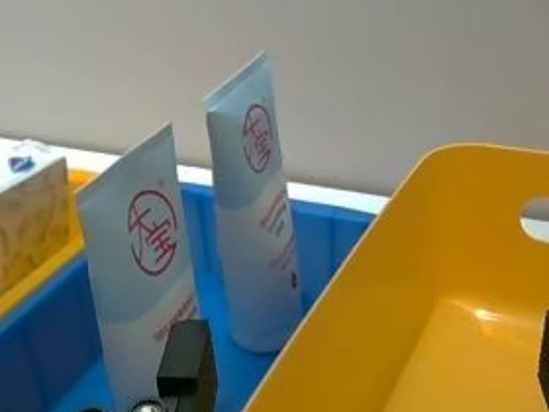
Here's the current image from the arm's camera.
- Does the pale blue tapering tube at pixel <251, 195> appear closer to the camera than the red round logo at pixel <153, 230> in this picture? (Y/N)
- N
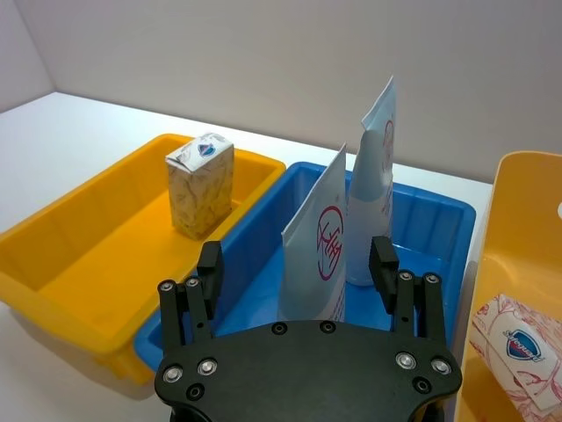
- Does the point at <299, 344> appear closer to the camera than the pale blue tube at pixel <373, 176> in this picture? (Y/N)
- Y
